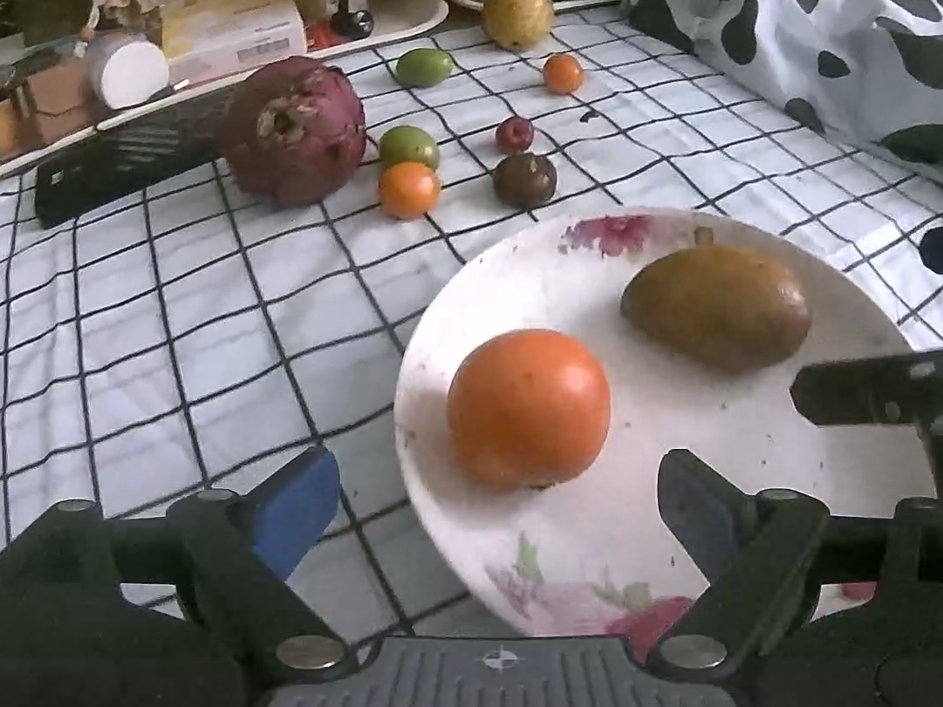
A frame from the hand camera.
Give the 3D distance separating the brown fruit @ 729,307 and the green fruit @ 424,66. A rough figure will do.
About 28 cm apart.
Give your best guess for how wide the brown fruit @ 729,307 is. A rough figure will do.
roughly 5 cm
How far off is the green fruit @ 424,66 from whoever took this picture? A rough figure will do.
Approximately 41 cm.
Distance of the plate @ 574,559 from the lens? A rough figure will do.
That's 20 cm.
